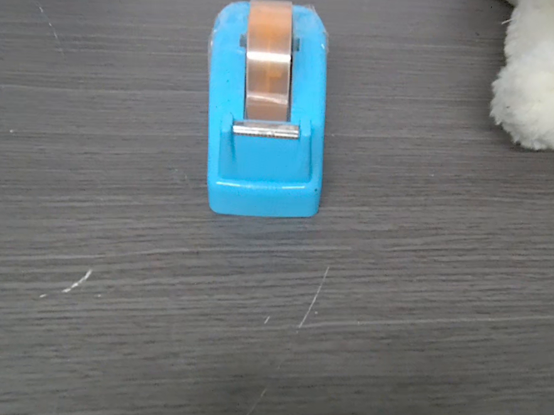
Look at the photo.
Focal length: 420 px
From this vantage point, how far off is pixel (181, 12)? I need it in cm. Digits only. 29.0
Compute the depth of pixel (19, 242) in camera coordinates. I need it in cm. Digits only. 18.1
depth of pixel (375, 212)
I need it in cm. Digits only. 19.3
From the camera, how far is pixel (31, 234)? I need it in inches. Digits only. 7.2
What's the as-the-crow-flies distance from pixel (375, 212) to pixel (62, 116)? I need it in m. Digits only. 0.164
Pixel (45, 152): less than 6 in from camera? No
